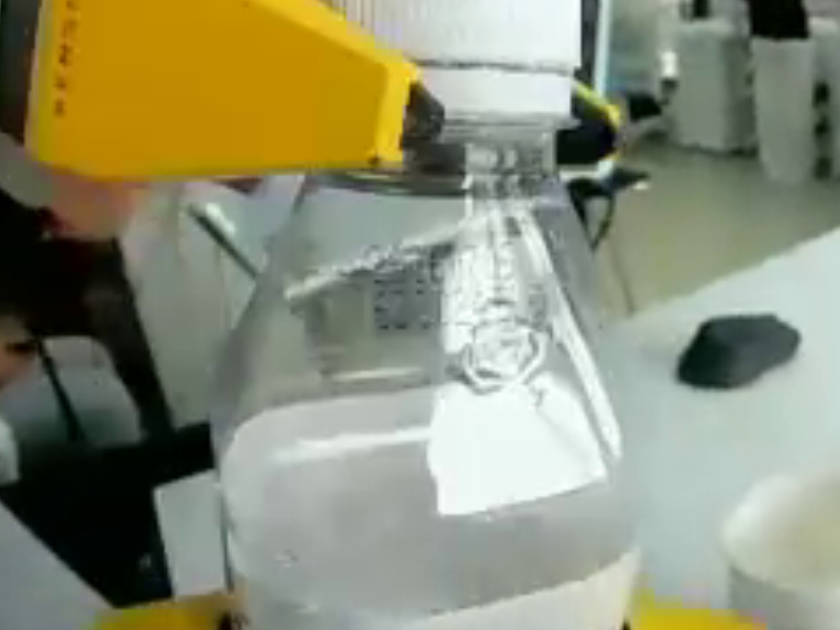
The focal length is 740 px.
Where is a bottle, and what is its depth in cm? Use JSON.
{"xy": [432, 558], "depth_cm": 7.1}
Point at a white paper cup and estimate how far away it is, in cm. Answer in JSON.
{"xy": [813, 540], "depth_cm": 25.4}
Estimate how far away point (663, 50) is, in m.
4.433
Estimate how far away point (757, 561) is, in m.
0.244
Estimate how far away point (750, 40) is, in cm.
323.9
